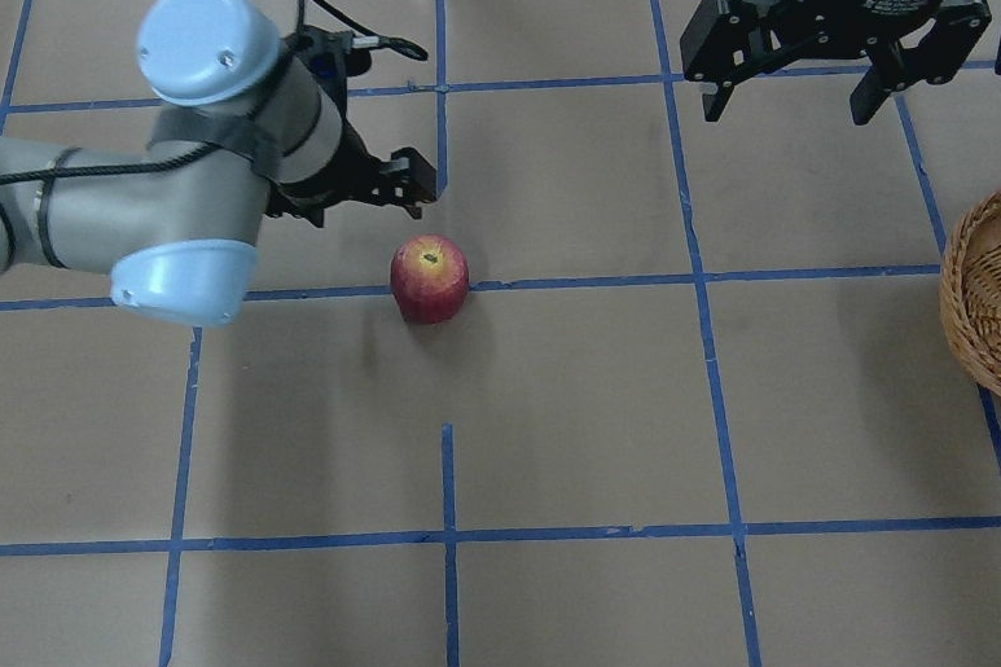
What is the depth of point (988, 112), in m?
0.94
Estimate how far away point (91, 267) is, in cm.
53.6
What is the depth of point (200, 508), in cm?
80.5
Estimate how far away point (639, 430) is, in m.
0.81
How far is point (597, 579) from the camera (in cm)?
76.6
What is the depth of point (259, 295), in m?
0.89
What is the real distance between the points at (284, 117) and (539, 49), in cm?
50.5
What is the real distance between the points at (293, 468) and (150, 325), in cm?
20.7
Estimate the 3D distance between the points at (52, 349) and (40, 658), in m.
0.28
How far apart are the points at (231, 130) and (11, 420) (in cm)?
48.1
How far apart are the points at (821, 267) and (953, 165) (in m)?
0.19
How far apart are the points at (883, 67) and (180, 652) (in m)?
0.68
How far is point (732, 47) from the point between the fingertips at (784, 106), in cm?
6.5
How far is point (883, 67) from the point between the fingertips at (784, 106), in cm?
7.2
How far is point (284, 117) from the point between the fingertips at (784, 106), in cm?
31.1
